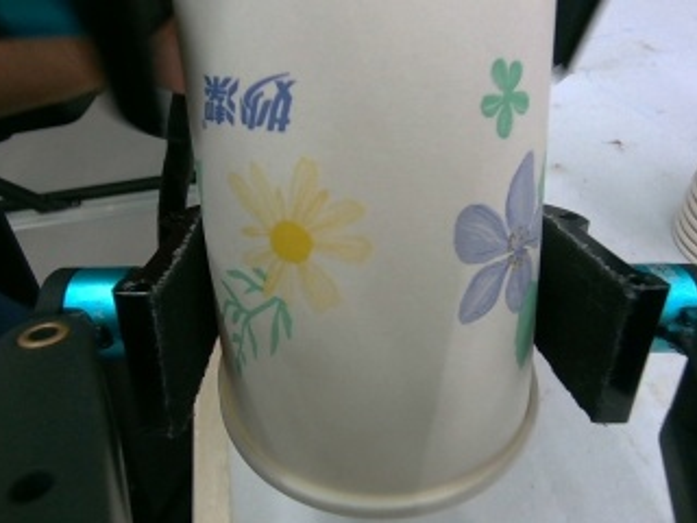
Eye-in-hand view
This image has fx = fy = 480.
Which is at less depth: the point at <582, 179> or the point at <504, 44>?
Answer: The point at <504, 44>.
How far away from the viewer does the point at <582, 362> sit in cm? A rough figure will do.
Answer: 8 centimetres.
Tell me the distance from the camera to the point at <384, 138>. Measure in cm. A rough figure will do.
Answer: 7 centimetres.
what is distance of the point at <639, 223> to the camera
Measure in cm. A rough figure will do.
Answer: 25 centimetres.
How far is the point at <266, 410> from where the picture was taken in cm? A rough figure will do.
Answer: 9 centimetres.
Is distance camera to the point at <103, 280> smaller than 4 centimetres? Write 1 for yes and 0 for no.
Answer: 0
